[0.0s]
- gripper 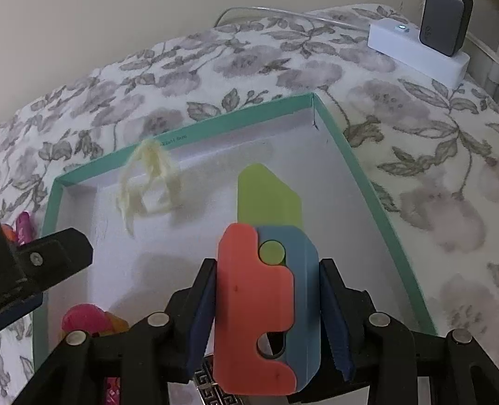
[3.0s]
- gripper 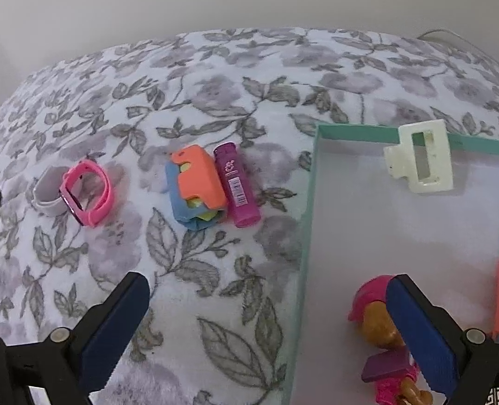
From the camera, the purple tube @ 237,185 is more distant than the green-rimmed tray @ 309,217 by 42 millimetres.
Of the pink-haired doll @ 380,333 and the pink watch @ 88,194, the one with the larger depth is the pink watch.
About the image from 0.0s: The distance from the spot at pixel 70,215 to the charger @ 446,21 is 385 millimetres.
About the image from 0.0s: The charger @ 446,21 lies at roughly 178 millimetres from the camera.
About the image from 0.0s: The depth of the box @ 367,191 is 152 millimetres.
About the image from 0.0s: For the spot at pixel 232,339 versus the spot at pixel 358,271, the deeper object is the spot at pixel 358,271.
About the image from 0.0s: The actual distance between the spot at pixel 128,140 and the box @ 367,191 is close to 218 millimetres.
